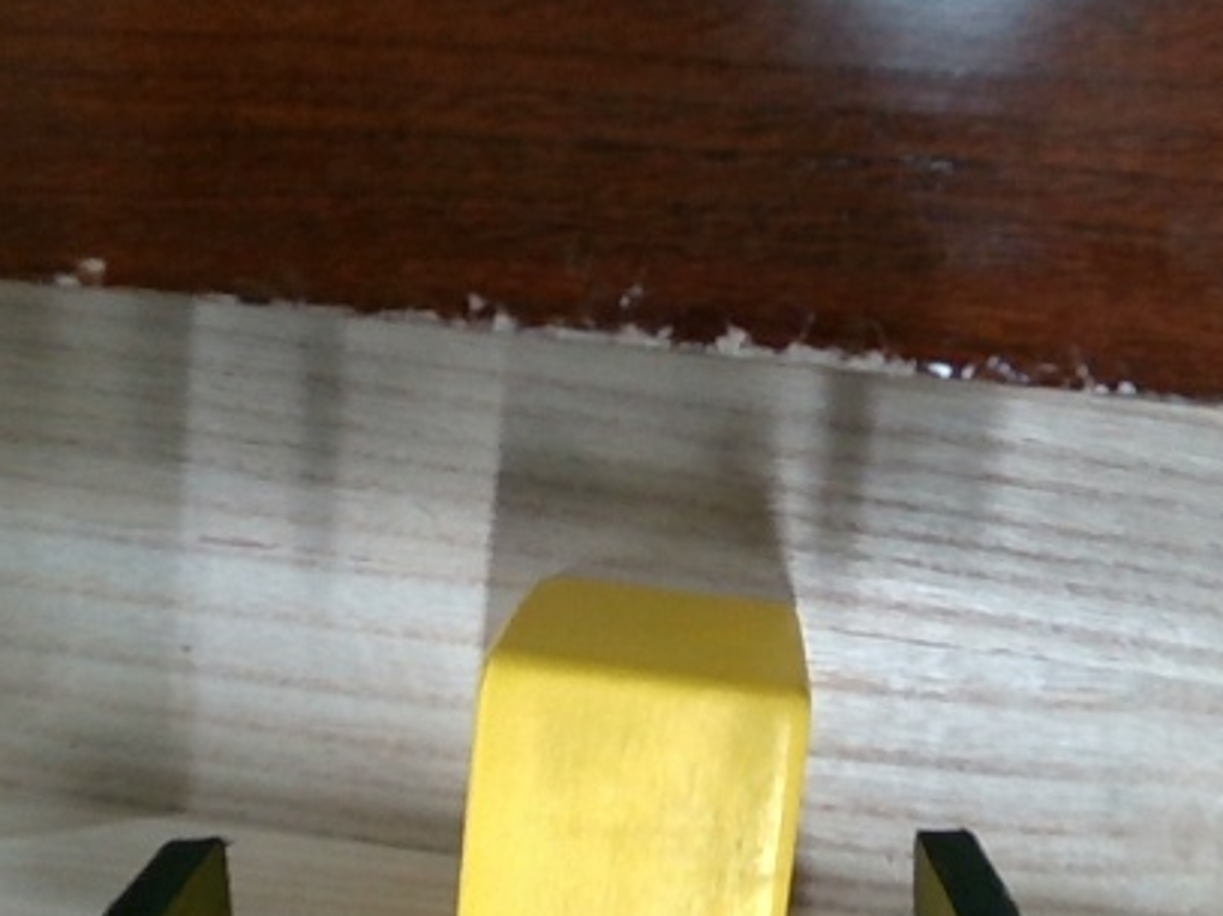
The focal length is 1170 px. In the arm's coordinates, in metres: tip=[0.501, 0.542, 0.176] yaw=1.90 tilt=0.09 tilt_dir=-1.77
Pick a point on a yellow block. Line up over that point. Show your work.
Yellow block: pixel (638, 710)
Spot straight below the gripper: (579, 837)
Error right in the image ≈ 0.010 m
Error up in the image ≈ 0.019 m
Image right, in the arm's axes = (cos(yaw), sin(yaw)) = (cos(1.90), sin(1.90)) = (-0.323, 0.946)
Image up, in the arm's axes = (-sin(yaw), cos(yaw)) = (-0.946, -0.323)
Move = error right × image right + error up × image up = 0.010 × (-0.323, 0.946) + 0.019 × (-0.946, -0.323) = (-0.021, 0.003) m
Target = tip + move = (0.501, 0.542) + (-0.021, 0.003) = (0.480, 0.545) m
Length of the move = √((-0.021)² + 0.003²) = 0.021 m
Lined up before moving (within 0.02 m)? 0.021 ≥ 0.02, so no
